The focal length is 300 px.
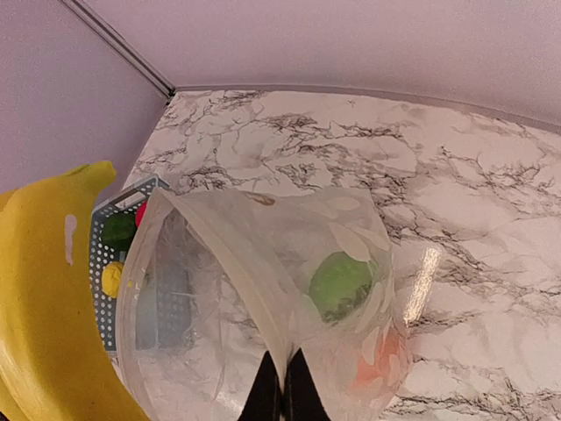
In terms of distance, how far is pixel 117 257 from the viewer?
0.569m

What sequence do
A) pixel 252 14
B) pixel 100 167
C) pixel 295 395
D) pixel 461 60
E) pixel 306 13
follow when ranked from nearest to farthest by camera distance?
pixel 295 395
pixel 100 167
pixel 461 60
pixel 306 13
pixel 252 14

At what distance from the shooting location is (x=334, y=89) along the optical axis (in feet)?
1.613

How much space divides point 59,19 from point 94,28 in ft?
0.312

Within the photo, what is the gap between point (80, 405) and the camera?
6.7 cm

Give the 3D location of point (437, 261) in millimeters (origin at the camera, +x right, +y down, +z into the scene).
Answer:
(197, 64, 322)

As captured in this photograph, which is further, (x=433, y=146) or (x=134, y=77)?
(x=134, y=77)

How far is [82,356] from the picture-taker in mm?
74

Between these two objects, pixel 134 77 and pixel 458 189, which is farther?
pixel 134 77

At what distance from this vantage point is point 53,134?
1.850 ft

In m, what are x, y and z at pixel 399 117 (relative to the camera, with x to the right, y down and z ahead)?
(0.190, -0.137, 0.416)

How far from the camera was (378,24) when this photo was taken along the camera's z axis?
1.119 feet

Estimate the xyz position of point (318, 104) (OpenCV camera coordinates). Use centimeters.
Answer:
(7.8, -17.7, 49.4)

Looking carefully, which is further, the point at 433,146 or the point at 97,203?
the point at 97,203

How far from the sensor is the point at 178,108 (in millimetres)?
692

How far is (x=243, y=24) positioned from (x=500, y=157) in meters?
0.450

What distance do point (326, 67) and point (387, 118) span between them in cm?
14.3

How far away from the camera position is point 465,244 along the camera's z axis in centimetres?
31.2

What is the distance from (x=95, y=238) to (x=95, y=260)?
47mm

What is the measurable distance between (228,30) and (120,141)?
0.428 m

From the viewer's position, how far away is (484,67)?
1.012 ft

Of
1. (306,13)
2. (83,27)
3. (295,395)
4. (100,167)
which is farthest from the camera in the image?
(83,27)

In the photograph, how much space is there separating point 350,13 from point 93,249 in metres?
0.604
